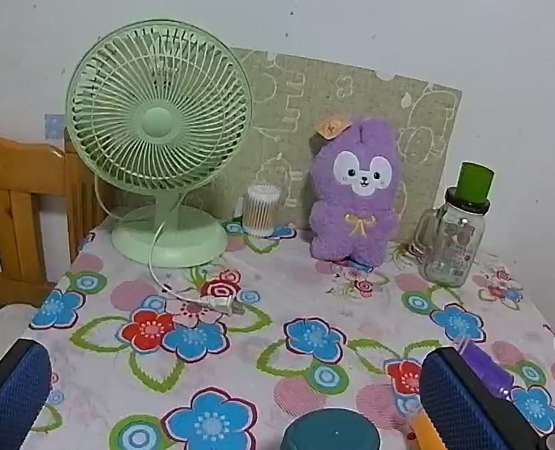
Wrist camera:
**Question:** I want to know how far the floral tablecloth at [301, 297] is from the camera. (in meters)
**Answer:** I'd estimate 0.579 meters.

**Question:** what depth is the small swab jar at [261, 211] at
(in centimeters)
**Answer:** Roughly 70.2 centimeters from the viewpoint.

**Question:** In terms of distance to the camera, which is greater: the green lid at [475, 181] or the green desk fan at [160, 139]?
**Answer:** The green lid is further away.

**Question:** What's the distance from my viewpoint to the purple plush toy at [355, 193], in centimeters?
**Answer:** Depth: 64.4 centimeters.

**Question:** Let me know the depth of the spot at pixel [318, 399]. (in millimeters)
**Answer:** Approximately 421 millimeters.

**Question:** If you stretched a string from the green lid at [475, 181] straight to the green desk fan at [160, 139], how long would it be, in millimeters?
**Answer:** I get 436 millimeters.

